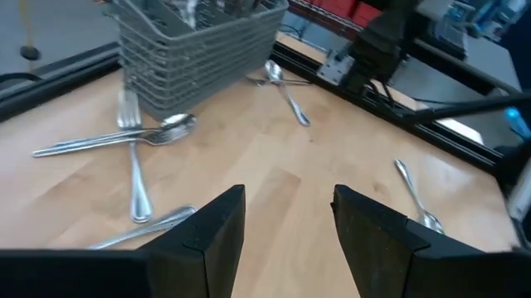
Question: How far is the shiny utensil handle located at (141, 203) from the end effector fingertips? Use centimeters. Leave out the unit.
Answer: 24.5

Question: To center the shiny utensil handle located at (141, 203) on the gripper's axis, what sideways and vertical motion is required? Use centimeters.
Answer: left: 15.2, down: 10.1

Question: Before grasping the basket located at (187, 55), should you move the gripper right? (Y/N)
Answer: N.

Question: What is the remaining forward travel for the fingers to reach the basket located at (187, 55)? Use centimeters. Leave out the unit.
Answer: 27.4

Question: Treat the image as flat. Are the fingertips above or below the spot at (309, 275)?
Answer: Above.

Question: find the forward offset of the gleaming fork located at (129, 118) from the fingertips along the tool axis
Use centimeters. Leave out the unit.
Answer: 26.2

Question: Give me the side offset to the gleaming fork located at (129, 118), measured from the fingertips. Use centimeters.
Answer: left: 19.9

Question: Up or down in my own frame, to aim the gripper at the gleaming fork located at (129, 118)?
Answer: down

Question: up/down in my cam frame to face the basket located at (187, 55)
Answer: up

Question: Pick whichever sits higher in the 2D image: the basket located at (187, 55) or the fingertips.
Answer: The basket located at (187, 55).

